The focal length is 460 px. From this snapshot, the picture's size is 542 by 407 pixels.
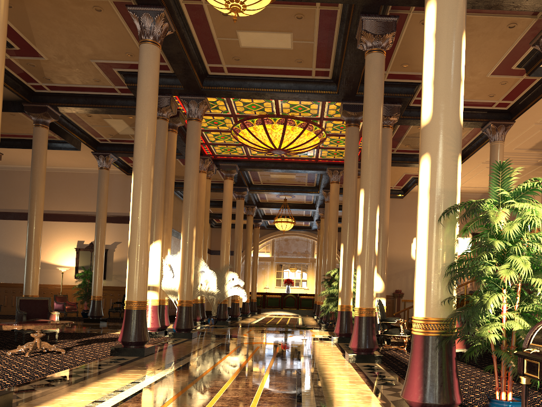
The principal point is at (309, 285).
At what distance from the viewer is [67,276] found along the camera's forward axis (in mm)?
19464

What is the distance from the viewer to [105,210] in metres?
16.1

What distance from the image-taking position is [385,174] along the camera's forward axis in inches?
447

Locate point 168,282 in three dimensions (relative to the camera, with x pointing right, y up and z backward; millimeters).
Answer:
(-3524, 73, -11691)

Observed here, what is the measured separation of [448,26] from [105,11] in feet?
24.2

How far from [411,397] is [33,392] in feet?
12.4

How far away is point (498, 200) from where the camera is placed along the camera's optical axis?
3555 mm

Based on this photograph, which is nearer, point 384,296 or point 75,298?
point 384,296

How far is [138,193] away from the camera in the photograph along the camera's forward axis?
25.6 feet

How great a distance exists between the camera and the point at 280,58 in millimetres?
9934

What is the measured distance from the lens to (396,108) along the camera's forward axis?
11.3m

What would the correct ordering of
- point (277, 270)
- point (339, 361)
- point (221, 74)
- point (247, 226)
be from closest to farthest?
point (339, 361), point (221, 74), point (247, 226), point (277, 270)

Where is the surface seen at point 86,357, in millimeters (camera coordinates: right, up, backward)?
(-3537, -1155, -7407)

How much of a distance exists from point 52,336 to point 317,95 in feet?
27.4

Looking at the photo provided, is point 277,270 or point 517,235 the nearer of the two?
point 517,235

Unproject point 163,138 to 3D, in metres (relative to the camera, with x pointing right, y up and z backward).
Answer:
(-3.58, 3.62, -11.33)

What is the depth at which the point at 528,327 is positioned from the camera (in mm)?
3267

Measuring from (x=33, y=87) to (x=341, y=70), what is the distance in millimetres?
7930

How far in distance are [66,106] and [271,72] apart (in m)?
5.71

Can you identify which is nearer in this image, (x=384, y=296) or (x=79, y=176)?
(x=384, y=296)

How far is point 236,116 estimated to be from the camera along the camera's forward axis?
42.8ft

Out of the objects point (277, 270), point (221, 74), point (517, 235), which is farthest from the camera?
point (277, 270)

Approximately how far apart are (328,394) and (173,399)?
1659mm
